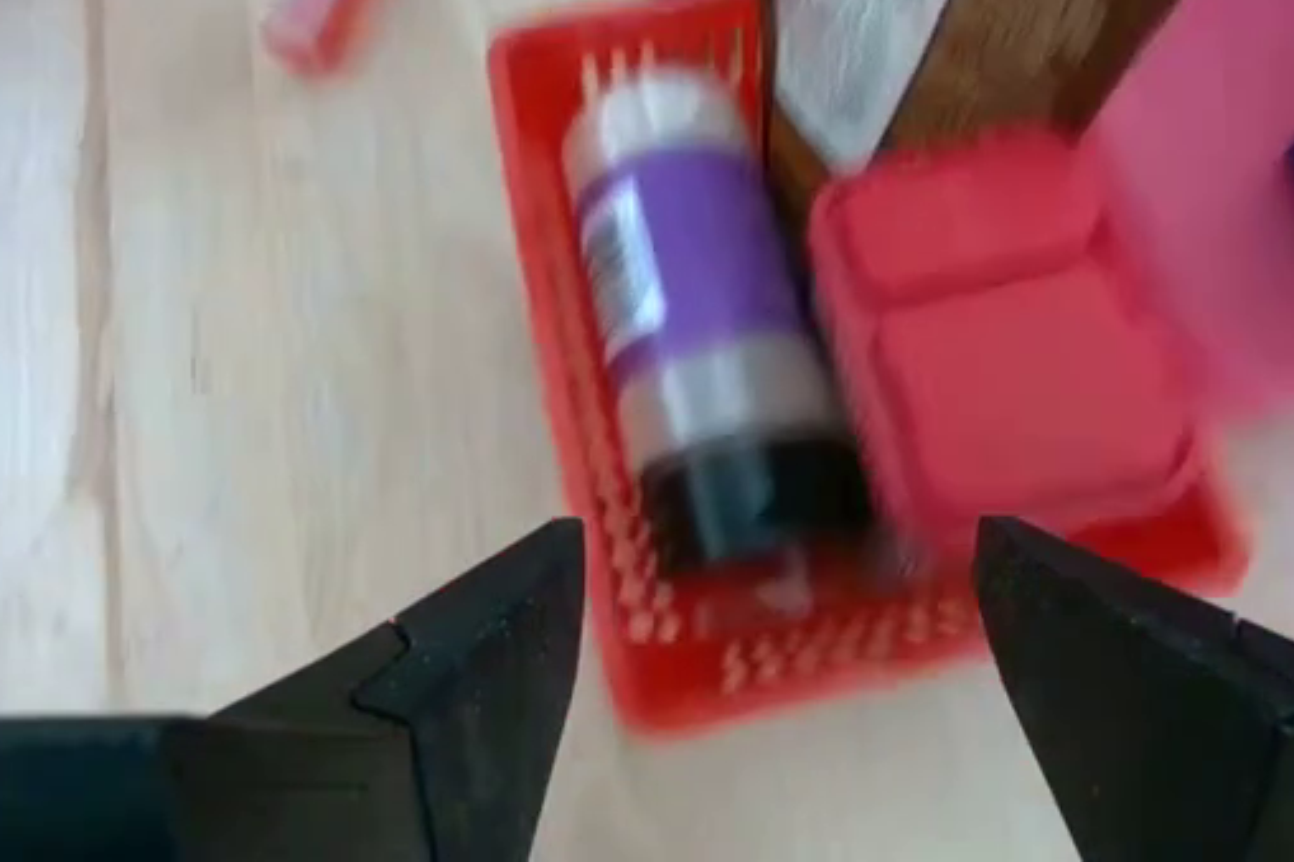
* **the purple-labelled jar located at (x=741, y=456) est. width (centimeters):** 4.2
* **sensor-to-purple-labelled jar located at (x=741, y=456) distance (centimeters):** 16.0
